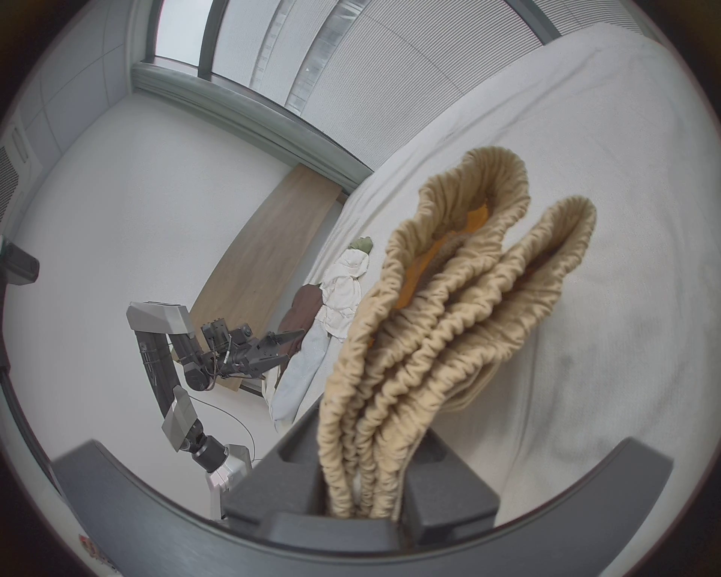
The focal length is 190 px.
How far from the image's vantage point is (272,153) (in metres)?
1.210

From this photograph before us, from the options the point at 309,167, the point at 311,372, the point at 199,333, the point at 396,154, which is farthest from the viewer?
the point at 309,167

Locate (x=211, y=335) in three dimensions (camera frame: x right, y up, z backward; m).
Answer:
(-0.299, -0.092, -0.332)

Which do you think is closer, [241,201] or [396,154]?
[396,154]

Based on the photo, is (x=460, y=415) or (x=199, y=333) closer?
(x=460, y=415)

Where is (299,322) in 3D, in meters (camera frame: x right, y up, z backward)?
(-0.194, -0.104, -0.609)

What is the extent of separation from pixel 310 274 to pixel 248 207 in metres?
0.637

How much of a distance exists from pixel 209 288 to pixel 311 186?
3.076ft

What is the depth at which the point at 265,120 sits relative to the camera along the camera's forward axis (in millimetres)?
939

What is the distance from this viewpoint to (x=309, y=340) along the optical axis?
1.782 feet

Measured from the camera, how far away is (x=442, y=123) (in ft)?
1.977

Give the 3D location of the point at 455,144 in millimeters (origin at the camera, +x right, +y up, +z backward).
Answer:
(259, 393, -421)

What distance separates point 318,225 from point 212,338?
3.419 ft

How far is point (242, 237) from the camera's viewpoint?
0.994m

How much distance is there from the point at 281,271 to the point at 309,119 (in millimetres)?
1077

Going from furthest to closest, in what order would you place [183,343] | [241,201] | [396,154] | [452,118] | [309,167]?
[309,167]
[241,201]
[396,154]
[452,118]
[183,343]

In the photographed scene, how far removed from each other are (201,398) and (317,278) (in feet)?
2.918

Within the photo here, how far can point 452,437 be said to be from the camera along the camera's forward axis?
15.1 centimetres

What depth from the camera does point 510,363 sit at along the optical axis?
0.477 feet

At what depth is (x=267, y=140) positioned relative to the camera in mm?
1098

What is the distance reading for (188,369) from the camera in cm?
30.4

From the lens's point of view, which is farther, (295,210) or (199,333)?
(295,210)

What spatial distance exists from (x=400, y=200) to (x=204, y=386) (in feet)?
2.262
